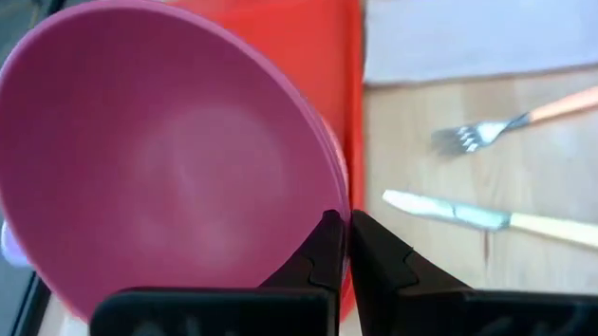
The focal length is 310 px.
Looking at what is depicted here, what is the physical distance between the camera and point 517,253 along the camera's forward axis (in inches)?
9.86

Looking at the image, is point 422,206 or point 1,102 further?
point 422,206

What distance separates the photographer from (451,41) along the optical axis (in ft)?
1.09

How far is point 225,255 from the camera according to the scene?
163 millimetres

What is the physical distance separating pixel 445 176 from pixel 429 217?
4.4cm

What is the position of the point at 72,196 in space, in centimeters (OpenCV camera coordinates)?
(-11.4, 1.5, 15.5)

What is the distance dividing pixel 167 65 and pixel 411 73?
0.897 ft

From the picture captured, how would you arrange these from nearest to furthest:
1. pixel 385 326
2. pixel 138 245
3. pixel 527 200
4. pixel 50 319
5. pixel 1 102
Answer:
pixel 385 326, pixel 1 102, pixel 138 245, pixel 527 200, pixel 50 319

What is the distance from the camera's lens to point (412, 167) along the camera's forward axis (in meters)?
0.30

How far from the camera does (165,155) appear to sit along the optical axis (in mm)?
167

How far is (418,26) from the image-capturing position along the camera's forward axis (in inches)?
13.71

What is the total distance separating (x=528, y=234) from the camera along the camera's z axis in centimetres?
25.3

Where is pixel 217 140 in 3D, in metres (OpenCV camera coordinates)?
(-0.042, -0.014, 0.159)

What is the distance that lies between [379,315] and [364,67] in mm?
321

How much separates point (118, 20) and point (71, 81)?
4.1cm

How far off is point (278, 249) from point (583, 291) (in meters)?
0.25

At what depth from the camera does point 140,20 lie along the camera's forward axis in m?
0.11

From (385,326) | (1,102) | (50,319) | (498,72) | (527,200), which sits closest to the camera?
(385,326)

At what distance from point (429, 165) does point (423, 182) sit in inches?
0.73

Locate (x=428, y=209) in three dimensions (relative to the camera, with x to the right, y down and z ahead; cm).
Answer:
(12.0, 3.8, 28.2)

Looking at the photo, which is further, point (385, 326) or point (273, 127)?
point (273, 127)

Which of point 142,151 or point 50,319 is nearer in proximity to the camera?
point 142,151

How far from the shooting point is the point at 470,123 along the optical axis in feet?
0.99
